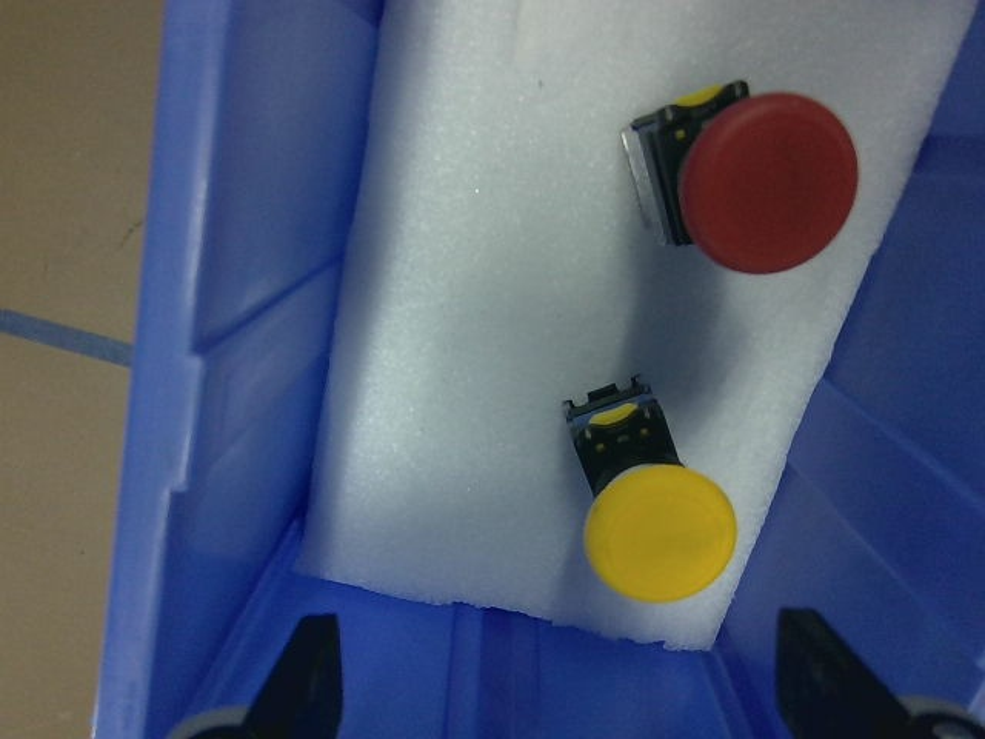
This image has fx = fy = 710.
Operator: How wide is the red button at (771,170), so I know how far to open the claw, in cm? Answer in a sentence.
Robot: The red button at (771,170) is approximately 3.7 cm in width.
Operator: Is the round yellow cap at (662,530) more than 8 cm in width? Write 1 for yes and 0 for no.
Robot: 0
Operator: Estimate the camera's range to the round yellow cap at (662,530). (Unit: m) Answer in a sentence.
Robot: The round yellow cap at (662,530) is at a depth of 0.177 m.
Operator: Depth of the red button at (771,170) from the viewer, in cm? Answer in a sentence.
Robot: The red button at (771,170) is at a depth of 15.1 cm.
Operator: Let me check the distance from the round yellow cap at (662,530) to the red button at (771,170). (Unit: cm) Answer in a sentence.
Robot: A string stretched from the round yellow cap at (662,530) to the red button at (771,170) would measure 8.8 cm.
